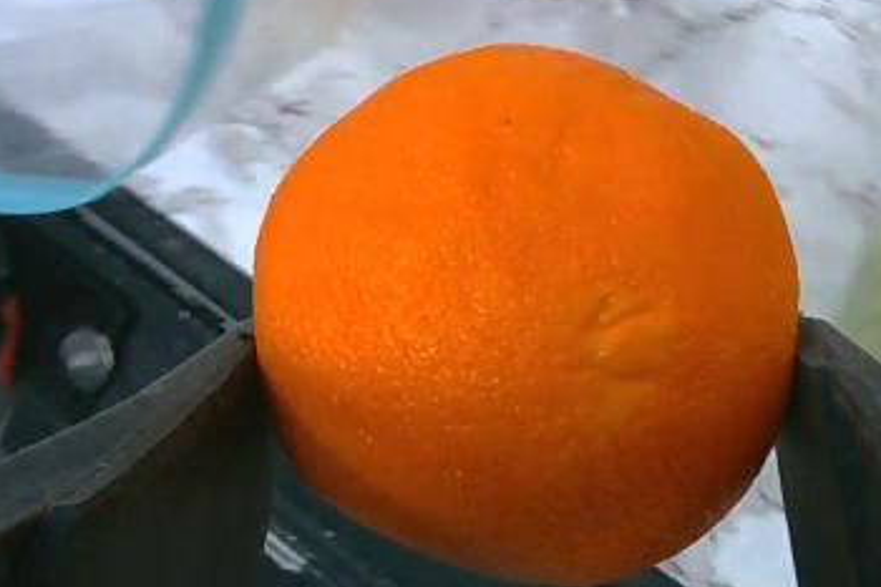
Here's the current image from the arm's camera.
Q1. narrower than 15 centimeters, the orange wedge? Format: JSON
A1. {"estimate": true}

